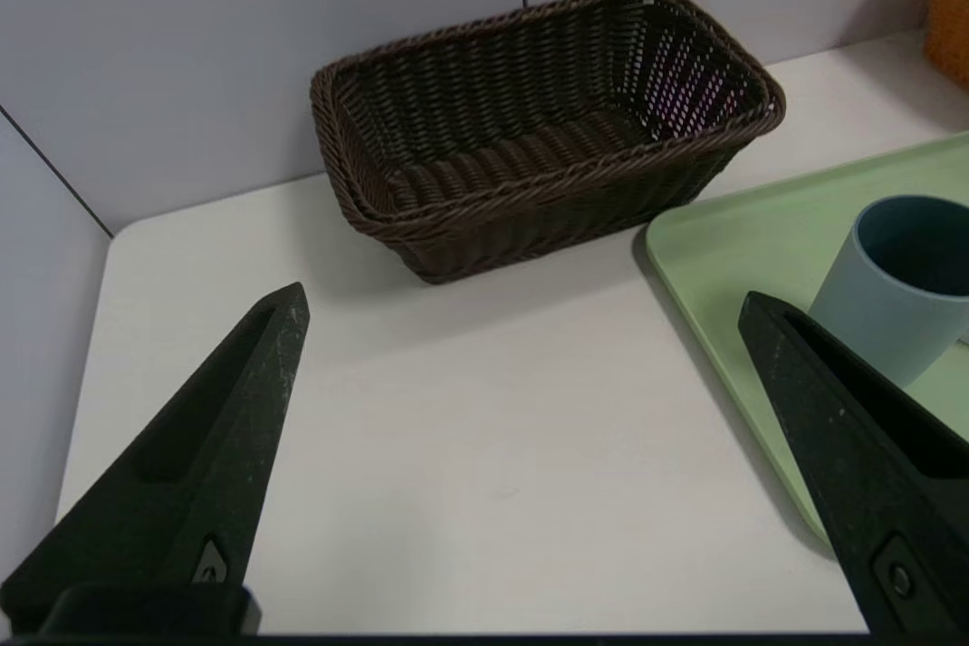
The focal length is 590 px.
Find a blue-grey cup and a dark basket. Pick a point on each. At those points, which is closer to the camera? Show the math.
Blue-grey cup: pixel (926, 266), depth ~ 32.0 cm
Dark basket: pixel (536, 123), depth ~ 51.9 cm
Compare the depths: 32.0 < 51.9
Closer to the camera: blue-grey cup
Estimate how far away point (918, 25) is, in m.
0.57
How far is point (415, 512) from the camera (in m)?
0.34
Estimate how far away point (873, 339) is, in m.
0.30
